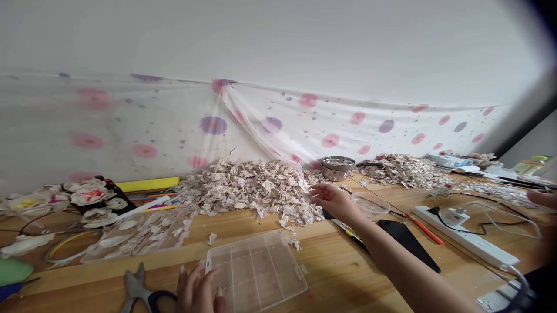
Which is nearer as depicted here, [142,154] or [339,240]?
[339,240]

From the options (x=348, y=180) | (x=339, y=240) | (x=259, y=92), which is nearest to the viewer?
(x=339, y=240)

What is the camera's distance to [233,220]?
427 millimetres

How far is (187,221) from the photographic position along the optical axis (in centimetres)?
40.5

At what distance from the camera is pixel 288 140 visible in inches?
24.76

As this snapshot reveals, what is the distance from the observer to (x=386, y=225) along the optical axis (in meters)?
1.116

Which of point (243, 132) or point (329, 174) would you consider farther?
point (329, 174)

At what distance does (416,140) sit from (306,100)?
84.8cm

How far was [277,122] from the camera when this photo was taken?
56.8cm

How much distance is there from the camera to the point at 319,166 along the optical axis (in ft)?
2.443

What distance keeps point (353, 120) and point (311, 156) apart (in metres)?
0.300

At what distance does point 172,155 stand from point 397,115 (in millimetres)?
1091

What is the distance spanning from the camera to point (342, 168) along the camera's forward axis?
0.637 meters

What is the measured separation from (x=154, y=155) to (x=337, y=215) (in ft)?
2.240

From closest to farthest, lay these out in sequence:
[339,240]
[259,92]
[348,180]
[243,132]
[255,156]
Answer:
1. [339,240]
2. [259,92]
3. [243,132]
4. [255,156]
5. [348,180]

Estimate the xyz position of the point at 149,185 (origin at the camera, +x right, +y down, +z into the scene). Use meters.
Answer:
(-0.493, 0.142, 0.514)

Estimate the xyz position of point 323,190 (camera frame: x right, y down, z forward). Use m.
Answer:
(0.106, 0.106, 0.333)

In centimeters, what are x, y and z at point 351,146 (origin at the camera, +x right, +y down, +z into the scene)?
(39.5, -8.1, 75.7)

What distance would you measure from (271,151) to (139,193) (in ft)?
1.736

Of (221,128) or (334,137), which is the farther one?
(334,137)

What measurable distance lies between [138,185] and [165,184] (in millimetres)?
76

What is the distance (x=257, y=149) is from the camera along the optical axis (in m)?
0.619

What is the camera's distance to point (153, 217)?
423 mm
